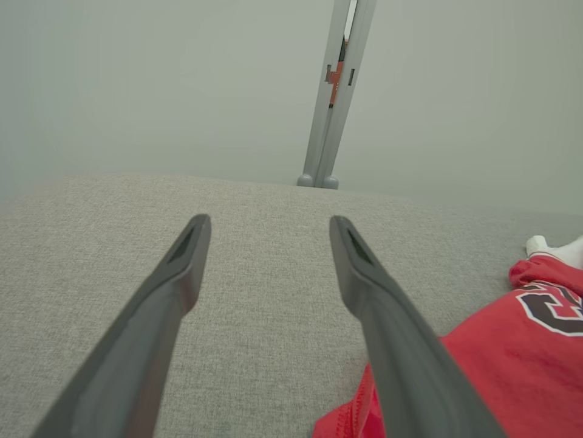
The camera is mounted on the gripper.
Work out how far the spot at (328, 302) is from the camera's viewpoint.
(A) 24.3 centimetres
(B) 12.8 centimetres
A
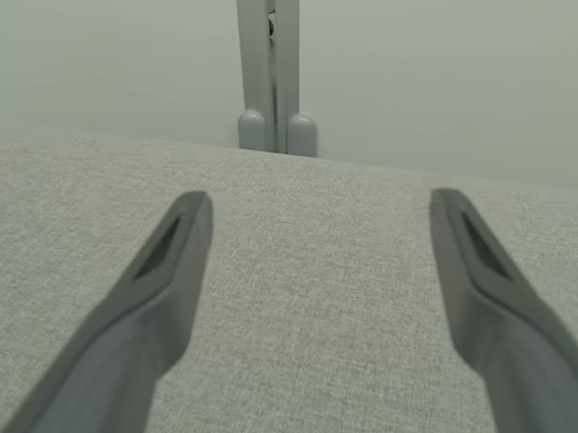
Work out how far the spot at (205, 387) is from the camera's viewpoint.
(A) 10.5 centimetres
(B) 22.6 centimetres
B
